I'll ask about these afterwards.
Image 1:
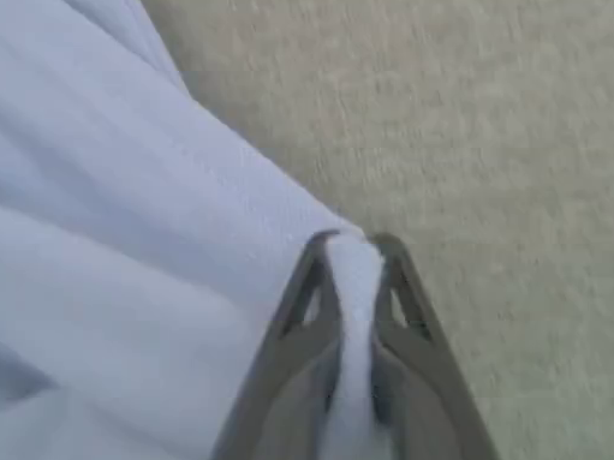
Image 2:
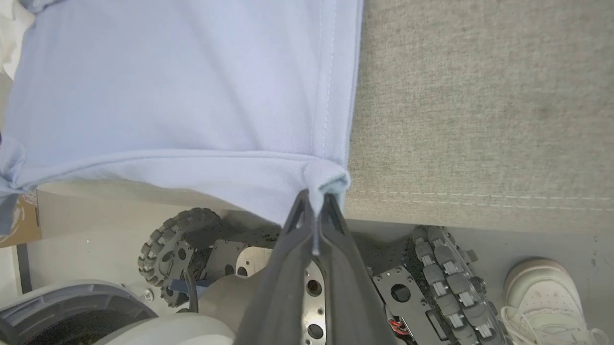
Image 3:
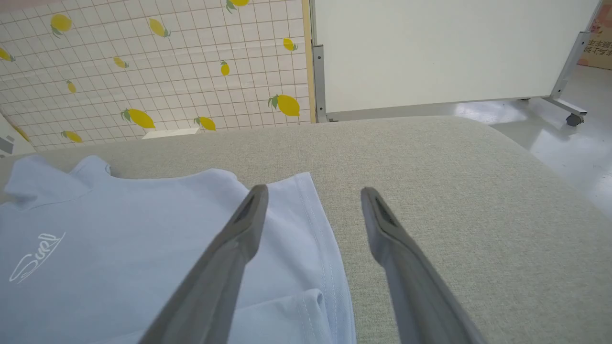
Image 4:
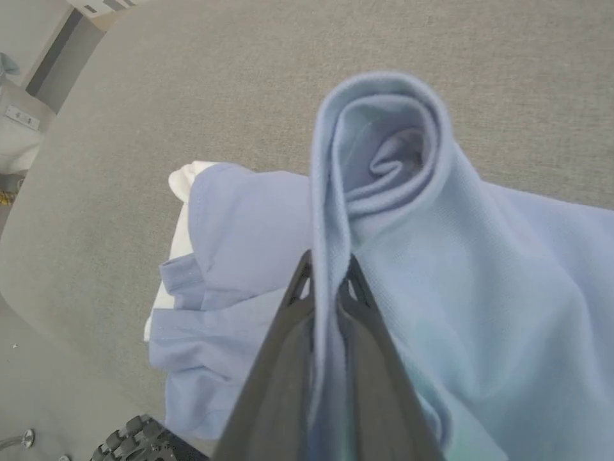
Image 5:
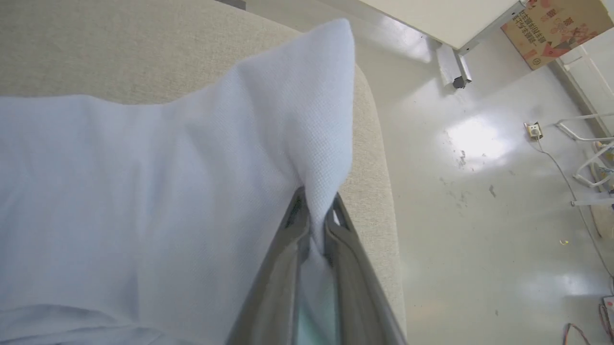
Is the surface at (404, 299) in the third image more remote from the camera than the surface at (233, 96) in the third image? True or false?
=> False
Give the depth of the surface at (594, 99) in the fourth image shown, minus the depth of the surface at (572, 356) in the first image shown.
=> 1.3 inches
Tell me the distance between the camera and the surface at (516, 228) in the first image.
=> Approx. 4.8 inches
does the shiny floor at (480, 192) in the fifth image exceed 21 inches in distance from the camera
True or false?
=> True
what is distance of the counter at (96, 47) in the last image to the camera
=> Approx. 7.4 inches
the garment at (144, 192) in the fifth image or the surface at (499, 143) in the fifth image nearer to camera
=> The garment at (144, 192) in the fifth image
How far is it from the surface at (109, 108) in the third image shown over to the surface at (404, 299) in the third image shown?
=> Approx. 46.5 inches
